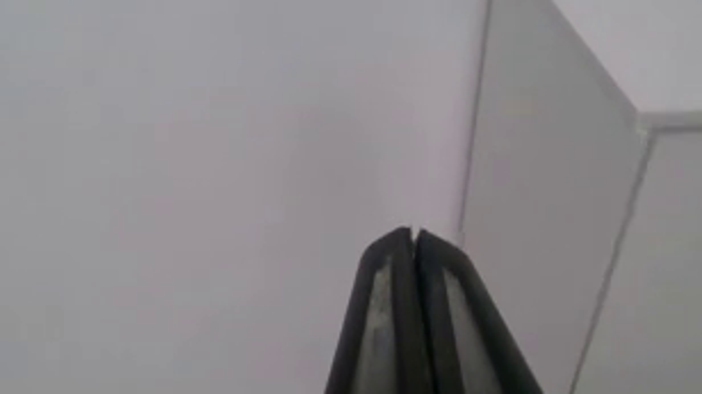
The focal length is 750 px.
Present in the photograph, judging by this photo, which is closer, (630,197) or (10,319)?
(630,197)

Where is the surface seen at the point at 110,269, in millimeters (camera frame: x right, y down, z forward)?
(-213, 65, 654)

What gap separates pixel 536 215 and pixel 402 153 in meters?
0.172

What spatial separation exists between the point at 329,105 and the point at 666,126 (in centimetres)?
30.6

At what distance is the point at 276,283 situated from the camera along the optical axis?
68.0 centimetres

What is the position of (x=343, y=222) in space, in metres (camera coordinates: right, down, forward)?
(-0.007, 0.023, 0.647)

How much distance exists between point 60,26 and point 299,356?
0.381 metres

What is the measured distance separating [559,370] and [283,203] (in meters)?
0.288

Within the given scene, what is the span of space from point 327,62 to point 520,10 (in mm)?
149

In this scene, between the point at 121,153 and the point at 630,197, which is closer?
the point at 630,197

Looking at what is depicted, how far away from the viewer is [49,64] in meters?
0.543

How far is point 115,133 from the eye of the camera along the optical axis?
1.898ft

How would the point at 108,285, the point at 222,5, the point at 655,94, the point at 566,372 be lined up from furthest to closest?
the point at 108,285, the point at 222,5, the point at 566,372, the point at 655,94

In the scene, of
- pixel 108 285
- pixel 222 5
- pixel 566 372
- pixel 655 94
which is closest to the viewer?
pixel 655 94

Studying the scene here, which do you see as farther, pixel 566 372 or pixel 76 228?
pixel 76 228

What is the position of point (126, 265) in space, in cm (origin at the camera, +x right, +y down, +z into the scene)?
(-19.8, 6.1, 65.2)

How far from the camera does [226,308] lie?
0.694 metres

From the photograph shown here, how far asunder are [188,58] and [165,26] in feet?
0.089

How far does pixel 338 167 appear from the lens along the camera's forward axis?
614 millimetres

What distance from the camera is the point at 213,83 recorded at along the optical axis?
22.17 inches

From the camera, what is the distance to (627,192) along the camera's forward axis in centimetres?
33.8

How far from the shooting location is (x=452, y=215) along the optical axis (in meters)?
0.652

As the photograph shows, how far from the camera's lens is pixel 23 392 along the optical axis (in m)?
0.736
